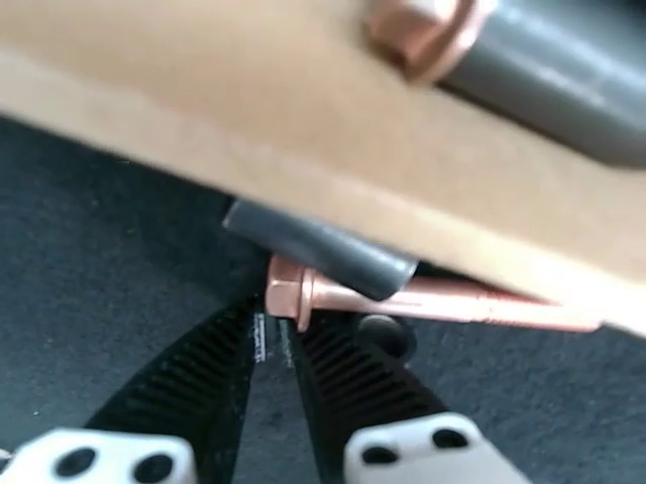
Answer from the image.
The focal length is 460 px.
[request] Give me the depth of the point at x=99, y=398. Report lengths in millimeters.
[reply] 183mm
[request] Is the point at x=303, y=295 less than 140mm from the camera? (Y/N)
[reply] Y
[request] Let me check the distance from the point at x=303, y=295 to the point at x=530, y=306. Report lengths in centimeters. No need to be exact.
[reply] 6cm
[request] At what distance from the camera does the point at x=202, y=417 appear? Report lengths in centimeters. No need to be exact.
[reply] 8cm
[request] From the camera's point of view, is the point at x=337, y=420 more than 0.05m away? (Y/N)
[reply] Y
